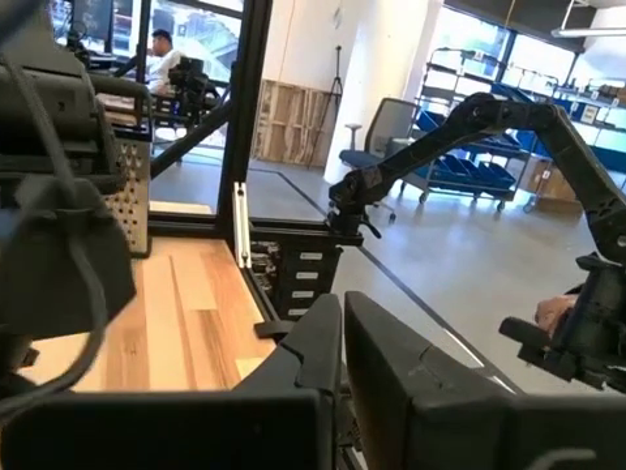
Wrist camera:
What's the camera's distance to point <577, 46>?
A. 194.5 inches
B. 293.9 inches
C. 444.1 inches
A
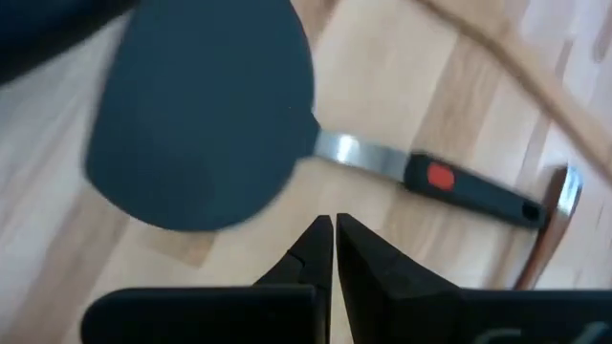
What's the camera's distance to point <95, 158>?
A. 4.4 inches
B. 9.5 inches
A
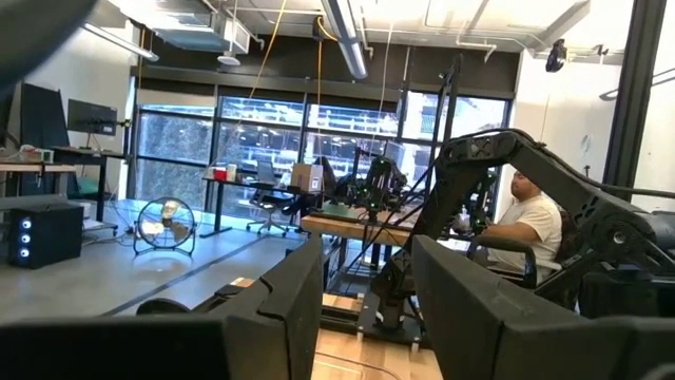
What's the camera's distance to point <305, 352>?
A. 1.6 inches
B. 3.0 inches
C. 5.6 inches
B
